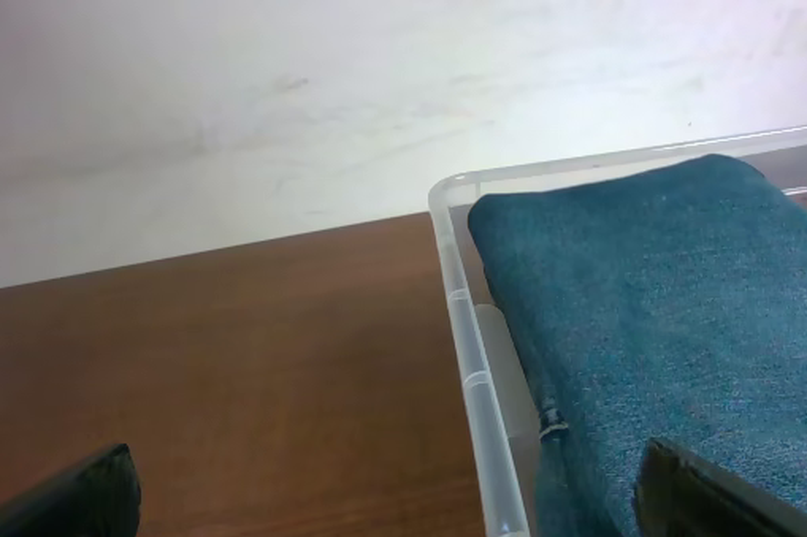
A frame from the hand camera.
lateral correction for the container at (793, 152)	right
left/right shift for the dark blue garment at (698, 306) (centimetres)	right 12
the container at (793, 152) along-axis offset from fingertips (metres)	0.24
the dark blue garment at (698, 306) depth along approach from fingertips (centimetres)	11
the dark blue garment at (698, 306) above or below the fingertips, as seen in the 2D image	above
